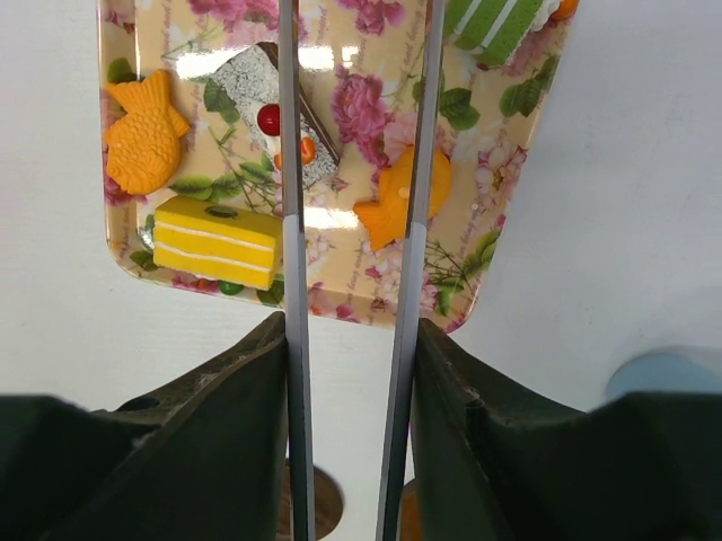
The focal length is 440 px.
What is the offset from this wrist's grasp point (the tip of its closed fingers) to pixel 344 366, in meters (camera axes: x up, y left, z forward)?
(-0.047, 0.006, 0.144)

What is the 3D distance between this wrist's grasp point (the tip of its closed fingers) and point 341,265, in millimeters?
114

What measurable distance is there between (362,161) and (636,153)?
144mm

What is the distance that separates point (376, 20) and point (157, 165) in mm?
129

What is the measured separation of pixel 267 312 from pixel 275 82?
0.143 metres

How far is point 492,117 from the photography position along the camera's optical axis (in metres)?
0.226

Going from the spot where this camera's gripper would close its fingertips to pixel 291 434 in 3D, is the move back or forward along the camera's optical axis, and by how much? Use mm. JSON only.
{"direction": "back", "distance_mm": 62}

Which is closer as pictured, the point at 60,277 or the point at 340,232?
the point at 340,232

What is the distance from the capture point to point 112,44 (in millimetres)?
210

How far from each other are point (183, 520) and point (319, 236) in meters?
0.216

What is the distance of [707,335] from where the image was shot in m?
0.271

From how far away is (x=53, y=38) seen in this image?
0.223 metres

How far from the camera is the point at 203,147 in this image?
237mm

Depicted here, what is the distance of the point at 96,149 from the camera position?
244 mm

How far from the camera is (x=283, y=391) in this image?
8.0 centimetres

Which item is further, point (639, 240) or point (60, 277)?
point (60, 277)

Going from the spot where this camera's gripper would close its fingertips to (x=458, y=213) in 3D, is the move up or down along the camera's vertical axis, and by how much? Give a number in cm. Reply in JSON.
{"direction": "up", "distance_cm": 4.8}

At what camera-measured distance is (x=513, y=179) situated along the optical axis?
224 millimetres

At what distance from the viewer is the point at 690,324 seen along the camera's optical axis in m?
0.268

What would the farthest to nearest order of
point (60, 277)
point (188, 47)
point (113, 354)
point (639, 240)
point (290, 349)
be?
point (113, 354) → point (60, 277) → point (639, 240) → point (188, 47) → point (290, 349)

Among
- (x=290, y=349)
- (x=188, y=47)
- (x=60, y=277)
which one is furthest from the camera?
(x=60, y=277)

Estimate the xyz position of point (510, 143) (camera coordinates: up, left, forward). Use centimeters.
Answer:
(6.3, -7.8, 22.5)

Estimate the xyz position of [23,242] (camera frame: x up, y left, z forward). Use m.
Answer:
(0.015, 0.205, 0.268)

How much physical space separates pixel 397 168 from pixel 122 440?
204 mm

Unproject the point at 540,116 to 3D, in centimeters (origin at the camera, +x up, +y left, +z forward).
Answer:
(7.7, -9.4, 22.5)

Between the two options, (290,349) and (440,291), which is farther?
(440,291)

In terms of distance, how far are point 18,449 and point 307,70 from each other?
0.217 metres
